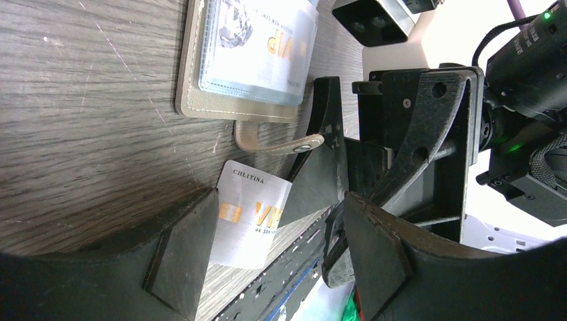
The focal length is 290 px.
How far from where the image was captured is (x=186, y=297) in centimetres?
10.3

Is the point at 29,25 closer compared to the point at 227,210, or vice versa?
the point at 29,25

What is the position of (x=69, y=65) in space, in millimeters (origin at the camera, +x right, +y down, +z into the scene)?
(-60, -27, 80)

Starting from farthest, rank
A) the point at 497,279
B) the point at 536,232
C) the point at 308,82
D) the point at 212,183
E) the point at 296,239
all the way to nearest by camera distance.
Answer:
1. the point at 536,232
2. the point at 296,239
3. the point at 308,82
4. the point at 212,183
5. the point at 497,279

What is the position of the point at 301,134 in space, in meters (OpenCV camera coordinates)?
(0.015, -0.022, 0.232)

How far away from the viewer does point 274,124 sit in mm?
190

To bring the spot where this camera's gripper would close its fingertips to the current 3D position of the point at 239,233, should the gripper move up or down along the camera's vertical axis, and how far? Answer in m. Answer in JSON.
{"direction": "down", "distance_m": 0.020}

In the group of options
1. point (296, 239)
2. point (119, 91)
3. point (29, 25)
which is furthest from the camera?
point (296, 239)

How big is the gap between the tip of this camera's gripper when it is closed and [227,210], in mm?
29

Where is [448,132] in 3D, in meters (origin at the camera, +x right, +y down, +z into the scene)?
(0.085, -0.015, 0.147)

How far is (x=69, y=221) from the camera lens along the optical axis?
0.296ft

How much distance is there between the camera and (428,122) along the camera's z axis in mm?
141

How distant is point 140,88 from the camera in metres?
0.101

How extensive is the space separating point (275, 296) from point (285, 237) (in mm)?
60

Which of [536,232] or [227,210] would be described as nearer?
[227,210]

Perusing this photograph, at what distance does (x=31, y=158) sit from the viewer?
78mm

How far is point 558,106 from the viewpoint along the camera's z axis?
0.179m

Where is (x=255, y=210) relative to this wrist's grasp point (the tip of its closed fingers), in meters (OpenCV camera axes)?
(-0.013, 0.009, 0.009)

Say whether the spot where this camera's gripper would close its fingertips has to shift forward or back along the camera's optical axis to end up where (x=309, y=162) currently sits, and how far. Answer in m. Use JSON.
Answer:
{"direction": "forward", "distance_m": 0.066}

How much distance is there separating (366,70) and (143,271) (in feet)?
0.647

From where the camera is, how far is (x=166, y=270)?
0.086 m

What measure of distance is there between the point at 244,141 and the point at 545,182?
213 mm

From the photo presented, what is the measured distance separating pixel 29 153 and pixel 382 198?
138 mm

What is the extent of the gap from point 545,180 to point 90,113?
10.65 inches

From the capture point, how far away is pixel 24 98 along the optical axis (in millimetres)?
73

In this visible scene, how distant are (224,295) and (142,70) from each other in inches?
5.89

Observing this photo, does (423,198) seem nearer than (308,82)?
Yes
